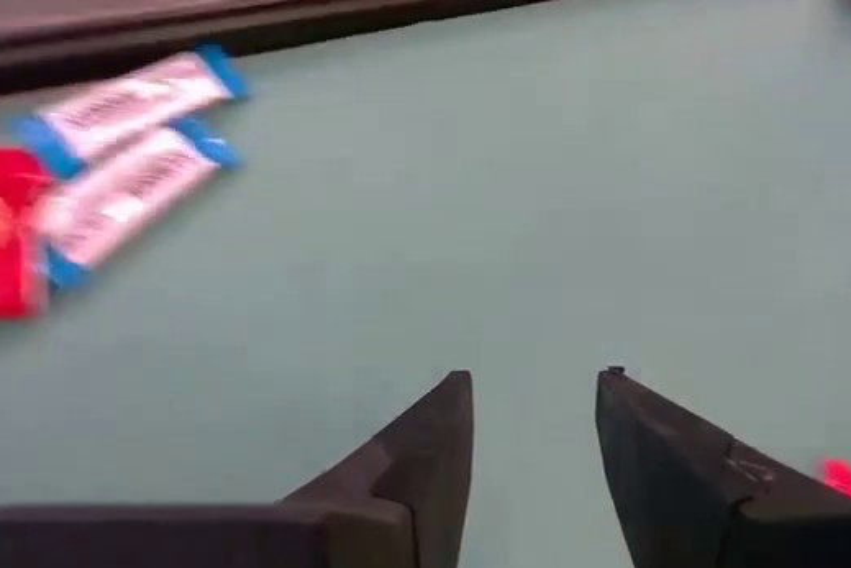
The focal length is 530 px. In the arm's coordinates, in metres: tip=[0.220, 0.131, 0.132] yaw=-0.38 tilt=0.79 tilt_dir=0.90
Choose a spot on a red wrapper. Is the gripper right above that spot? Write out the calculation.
Red wrapper: at (4, 179)
Where the gripper would land: (420, 465)
Offset right in the image ≈ -0.189 m
Offset up in the image ≈ 0.113 m
Image right, in the arm's axes = (cos(yaw), sin(yaw)) = (cos(-0.38), sin(-0.38)) = (0.929, -0.371)
Image up, in the arm's axes = (-sin(yaw), cos(yaw)) = (0.371, 0.929)
Move = offset right · image right + offset up · image up = -0.189 · (0.929, -0.371) + 0.113 · (0.371, 0.929) = (-0.134, 0.175) m
Goal = tip + move = (0.220, 0.131) + (-0.134, 0.175) = (0.086, 0.306) m
Length of the move = √((-0.134)² + 0.175²) = 0.220 m
Lined up (within 0.02 m)? 0.220 ≥ 0.02, so no
